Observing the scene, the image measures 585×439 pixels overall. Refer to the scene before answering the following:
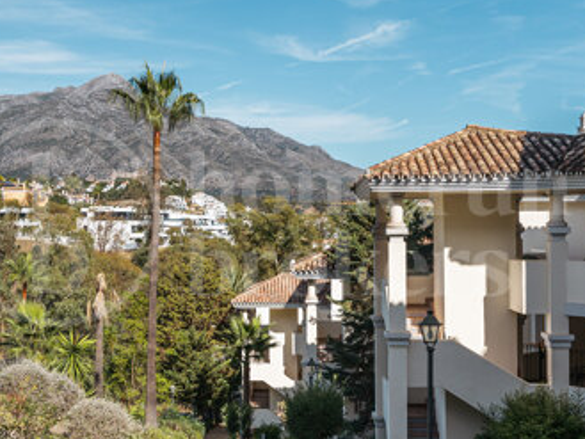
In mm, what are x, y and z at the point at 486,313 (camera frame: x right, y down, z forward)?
(4562, 2229, 19373)

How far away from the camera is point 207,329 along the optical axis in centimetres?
4137

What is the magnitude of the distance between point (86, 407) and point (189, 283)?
24.8 metres

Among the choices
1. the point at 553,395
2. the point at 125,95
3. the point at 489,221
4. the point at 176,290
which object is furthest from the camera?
the point at 176,290

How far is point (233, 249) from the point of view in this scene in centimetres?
6249

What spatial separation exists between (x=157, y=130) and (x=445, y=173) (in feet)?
37.2

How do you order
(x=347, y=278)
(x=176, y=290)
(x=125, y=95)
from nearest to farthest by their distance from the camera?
1. (x=125, y=95)
2. (x=347, y=278)
3. (x=176, y=290)

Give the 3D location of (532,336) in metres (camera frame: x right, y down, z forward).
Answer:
(5.74, 2.82, 19.71)

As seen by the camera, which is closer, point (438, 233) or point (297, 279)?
point (438, 233)

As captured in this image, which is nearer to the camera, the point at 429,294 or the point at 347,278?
the point at 429,294

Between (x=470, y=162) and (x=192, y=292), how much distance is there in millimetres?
25360

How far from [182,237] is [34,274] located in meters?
23.3

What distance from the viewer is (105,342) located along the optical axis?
4202 centimetres

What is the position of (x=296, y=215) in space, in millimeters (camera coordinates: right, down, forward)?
(241, -260, 62302)

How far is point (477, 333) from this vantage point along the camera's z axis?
761 inches

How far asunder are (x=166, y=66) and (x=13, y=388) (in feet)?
42.3

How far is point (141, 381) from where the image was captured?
4018 cm

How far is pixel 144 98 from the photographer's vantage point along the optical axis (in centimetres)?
2518

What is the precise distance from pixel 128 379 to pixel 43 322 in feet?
24.2

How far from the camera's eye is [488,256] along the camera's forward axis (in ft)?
63.4

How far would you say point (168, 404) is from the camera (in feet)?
121

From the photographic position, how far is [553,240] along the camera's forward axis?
661 inches

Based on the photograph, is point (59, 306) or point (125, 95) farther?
point (59, 306)
